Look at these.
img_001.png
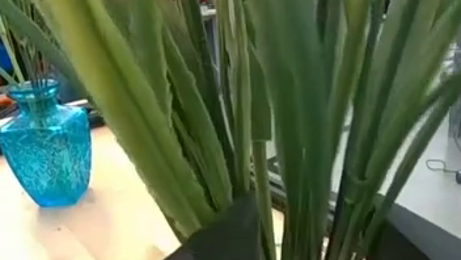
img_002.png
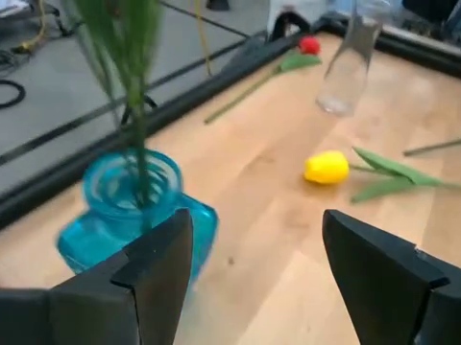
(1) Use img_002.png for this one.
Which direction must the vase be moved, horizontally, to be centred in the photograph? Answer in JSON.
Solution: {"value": "left"}
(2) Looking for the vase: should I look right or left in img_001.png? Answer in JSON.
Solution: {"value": "left"}
